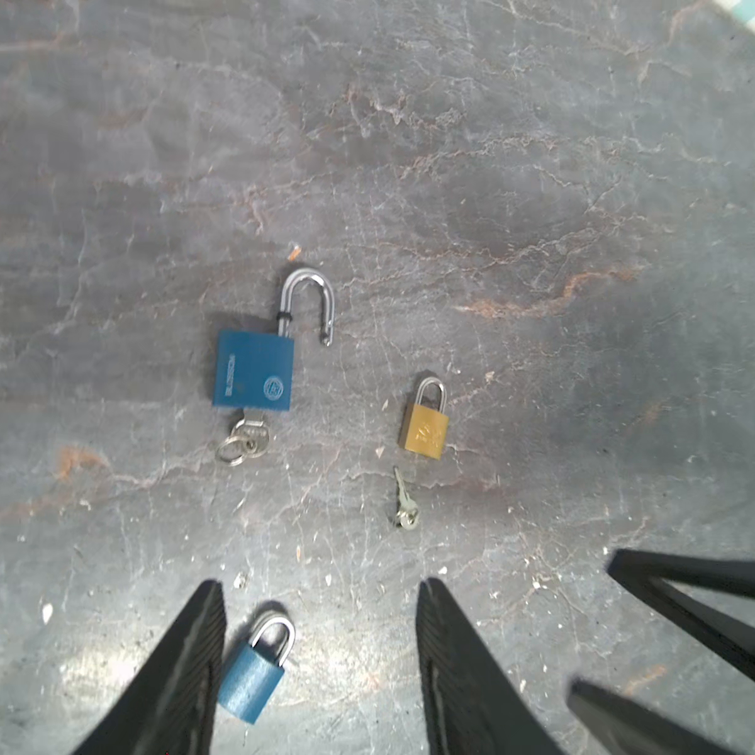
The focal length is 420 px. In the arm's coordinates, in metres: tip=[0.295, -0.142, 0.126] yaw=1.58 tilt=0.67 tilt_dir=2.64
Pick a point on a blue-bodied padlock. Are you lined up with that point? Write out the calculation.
Blue-bodied padlock: pixel (253, 384)
Going straight down, the gripper lands at: (223, 504)
Error right in the image: about 0.010 m
Error up in the image: about 0.054 m
Image right, in the arm's axes = (cos(yaw), sin(yaw)) = (cos(1.58), sin(1.58)) = (-0.009, 1.000)
Image up, in the arm's axes = (-sin(yaw), cos(yaw)) = (-1.000, -0.009)
Move = error right * image right + error up * image up = 0.010 * (-0.009, 1.000) + 0.054 * (-1.000, -0.009) = (-0.054, 0.010) m
Target = tip + move = (0.295, -0.142) + (-0.054, 0.010) = (0.241, -0.132) m
Length of the move = sqrt((-0.054)^2 + 0.010^2) = 0.055 m
Lined up (within 0.02 m)? 0.055 >= 0.02, so no
